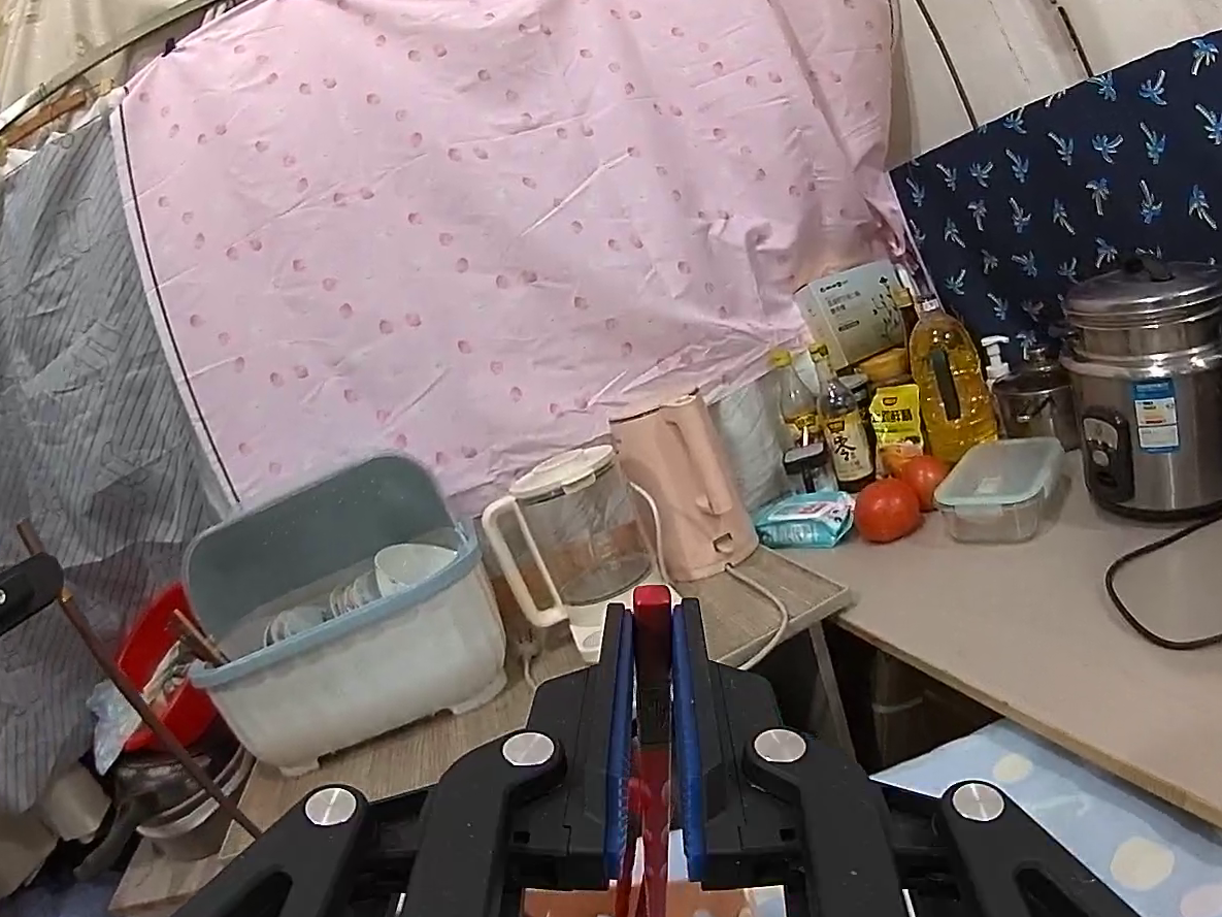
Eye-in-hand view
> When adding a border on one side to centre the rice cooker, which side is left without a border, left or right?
Left.
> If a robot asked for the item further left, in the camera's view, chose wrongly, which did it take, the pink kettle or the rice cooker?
The rice cooker.
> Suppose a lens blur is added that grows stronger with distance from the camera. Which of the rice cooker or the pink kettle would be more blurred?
The pink kettle.
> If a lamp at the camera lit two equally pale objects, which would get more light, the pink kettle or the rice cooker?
The rice cooker.
